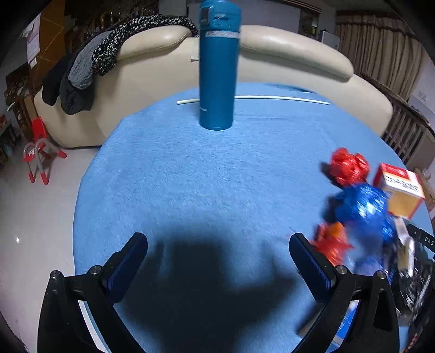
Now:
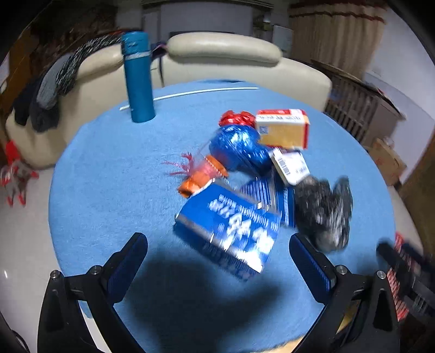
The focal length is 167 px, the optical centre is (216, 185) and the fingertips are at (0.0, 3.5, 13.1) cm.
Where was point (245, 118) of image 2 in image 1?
[361, 165]
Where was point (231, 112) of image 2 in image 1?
[345, 151]
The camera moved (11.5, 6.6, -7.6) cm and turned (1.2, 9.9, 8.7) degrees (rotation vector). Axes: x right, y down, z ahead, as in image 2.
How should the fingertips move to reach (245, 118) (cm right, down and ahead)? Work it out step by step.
In image 1: (361, 165)
Lens distortion: too large to triangulate
Depth ~ 27.3 cm
Right of the camera ~ 5.1 cm
Down from the camera ~ -11.8 cm
Offset = (right, down, depth) - fingertips = (5.1, -11.8, 27.3) - (0.0, 3.5, 13.1) = (5.1, -15.3, 14.2) cm
Is that point where the fingertips would close? no
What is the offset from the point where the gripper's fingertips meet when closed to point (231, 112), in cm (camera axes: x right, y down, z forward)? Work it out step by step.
In image 1: (345, 151)
Lens distortion: too large to triangulate
Depth ~ 29.2 cm
Right of the camera ~ 2.8 cm
Down from the camera ~ -13.8 cm
Offset = (right, down, depth) - fingertips = (2.8, -13.8, 29.2) - (0.0, 3.5, 13.1) = (2.8, -17.3, 16.1) cm
Is that point where the fingertips would close? no
